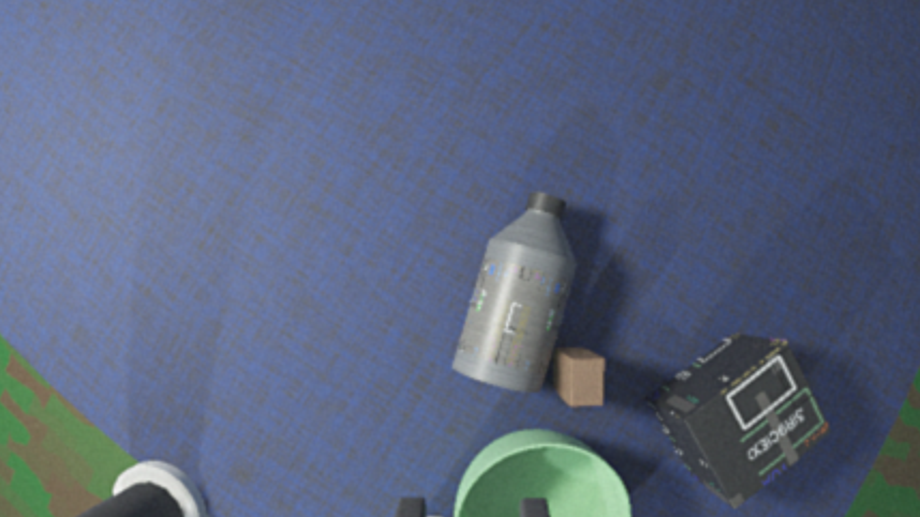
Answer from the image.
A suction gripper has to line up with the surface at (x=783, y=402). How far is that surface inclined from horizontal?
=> 0 deg.
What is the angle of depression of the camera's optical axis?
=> 87 deg.
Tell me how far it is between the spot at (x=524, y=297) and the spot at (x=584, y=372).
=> 3 inches.
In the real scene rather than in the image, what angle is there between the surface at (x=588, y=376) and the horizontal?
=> 0 deg.
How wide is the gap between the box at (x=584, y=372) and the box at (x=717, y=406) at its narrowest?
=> 2 inches.
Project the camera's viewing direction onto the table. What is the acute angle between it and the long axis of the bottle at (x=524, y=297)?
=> 15 deg.
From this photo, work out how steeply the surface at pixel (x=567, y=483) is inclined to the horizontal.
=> 0 deg.
